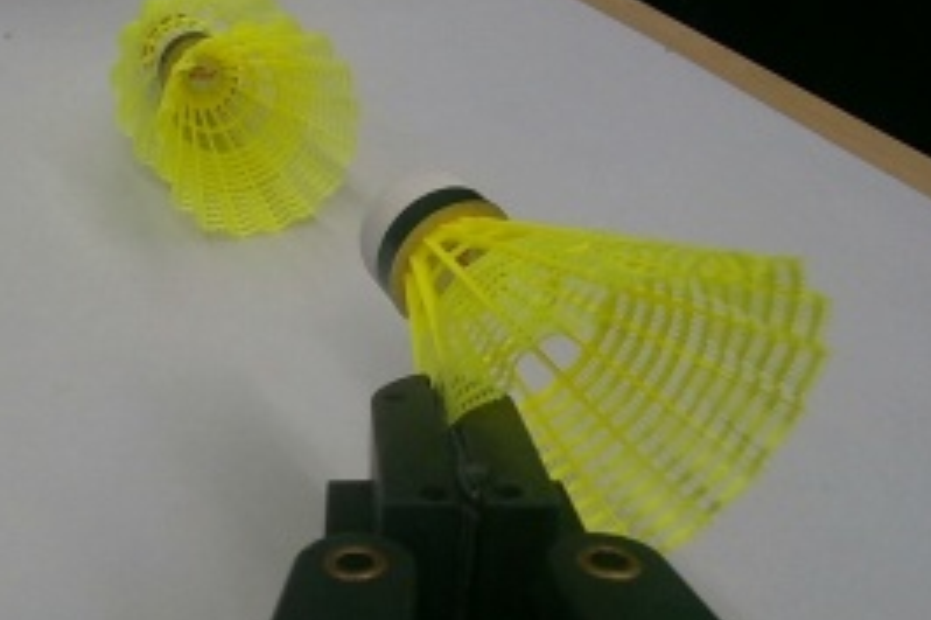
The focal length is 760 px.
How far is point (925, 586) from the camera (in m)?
0.197
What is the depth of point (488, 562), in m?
0.078
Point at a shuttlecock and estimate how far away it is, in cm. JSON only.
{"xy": [239, 113], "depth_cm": 26.1}
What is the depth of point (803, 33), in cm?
138.3
